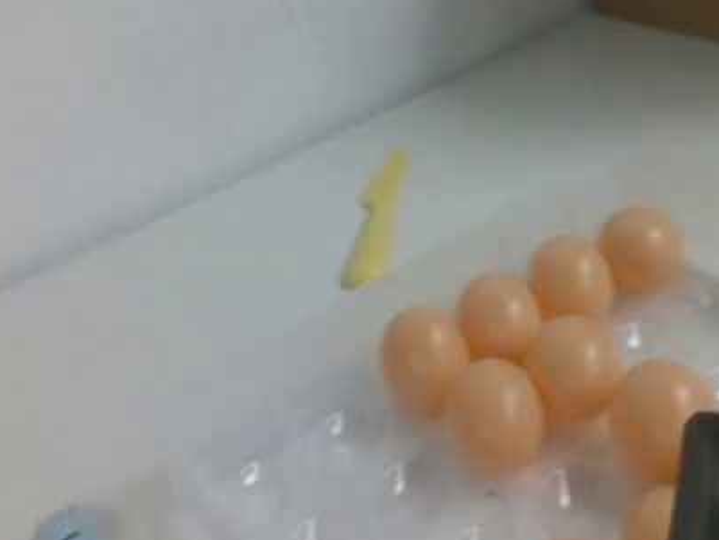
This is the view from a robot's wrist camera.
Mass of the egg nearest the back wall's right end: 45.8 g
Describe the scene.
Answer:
Several light brown eggs sit in a clear plastic tray on a white surface. A yellow knife-shaped object lies beyond the tray, near a pale wall. Part of a brown object shows at the top right, and a dark object is at the right edge.
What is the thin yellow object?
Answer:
It looks like a yellow knife, possibly a plastic or toy one.
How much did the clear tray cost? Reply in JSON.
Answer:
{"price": null, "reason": "The photo does not show what the tray cost."}
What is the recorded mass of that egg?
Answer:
Its recorded mass is 45.8 g.
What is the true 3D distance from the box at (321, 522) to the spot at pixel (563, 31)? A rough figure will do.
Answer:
Around 59 cm.
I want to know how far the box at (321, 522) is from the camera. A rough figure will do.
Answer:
Around 51 cm.
